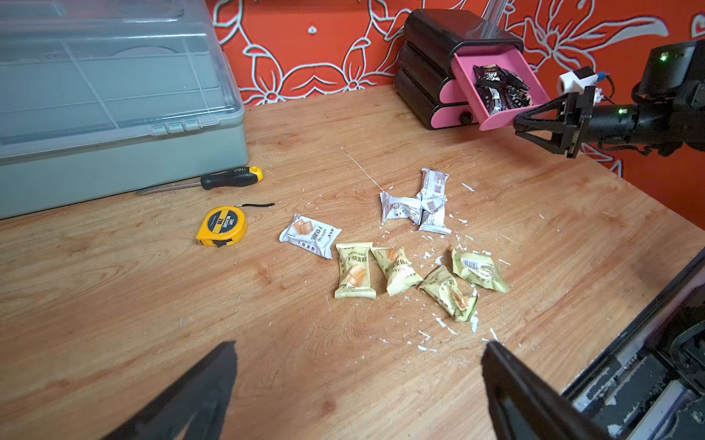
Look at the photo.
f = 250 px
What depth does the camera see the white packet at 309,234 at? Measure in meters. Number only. 0.37
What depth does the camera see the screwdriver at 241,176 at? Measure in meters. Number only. 0.42
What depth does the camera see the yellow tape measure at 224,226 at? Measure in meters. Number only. 0.36
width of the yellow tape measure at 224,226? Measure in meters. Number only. 0.06
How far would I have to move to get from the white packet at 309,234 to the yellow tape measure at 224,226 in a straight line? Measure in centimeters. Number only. 12
